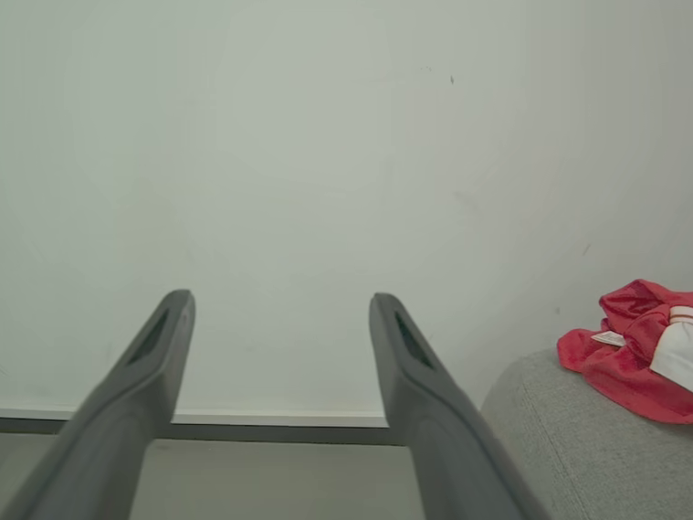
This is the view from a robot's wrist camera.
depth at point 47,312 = 74.9 centimeters
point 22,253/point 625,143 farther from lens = point 22,253
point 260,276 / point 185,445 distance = 39.0 centimeters
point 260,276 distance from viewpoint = 70.3 centimeters
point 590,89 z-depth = 58.9 centimeters
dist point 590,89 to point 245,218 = 48.2 centimeters
